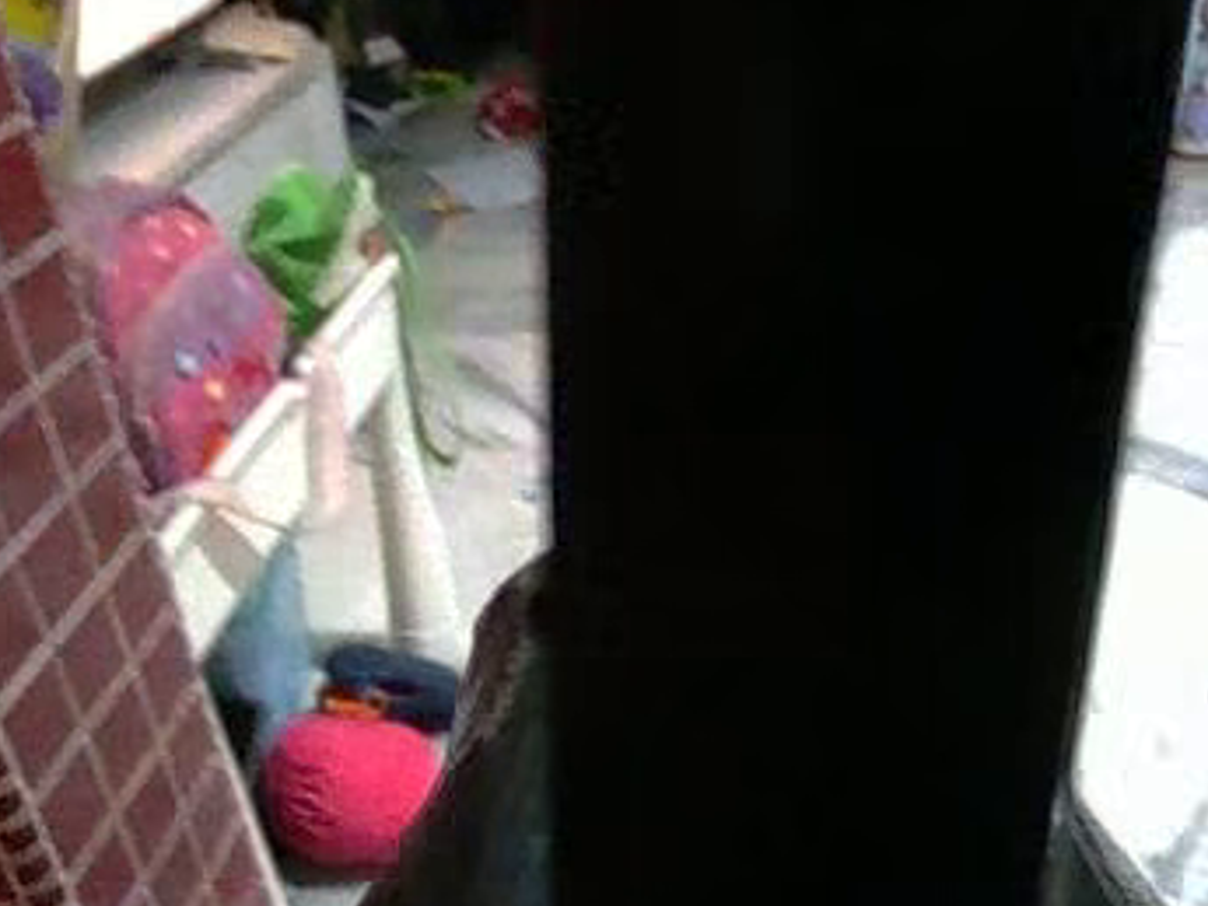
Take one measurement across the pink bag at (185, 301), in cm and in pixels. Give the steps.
Real size ~ 17.4 cm
Opposite edges: (153, 192), (227, 443)
Apparent size = sqrt((227 - 153)**2 + (443 - 192)**2) = 262 px
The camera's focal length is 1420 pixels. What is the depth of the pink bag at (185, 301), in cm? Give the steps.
Distance from the camera = focal length * real size / apparent size = 1420 * 17.4 / 262 = 94.3 cm
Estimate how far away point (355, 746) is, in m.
1.132
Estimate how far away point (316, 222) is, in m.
1.062
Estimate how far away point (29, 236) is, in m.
0.609
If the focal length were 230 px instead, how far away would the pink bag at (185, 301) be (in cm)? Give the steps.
Distance from the camera = focal length * real size / apparent size = 230 * 17.4 / 262 = 15.3 cm
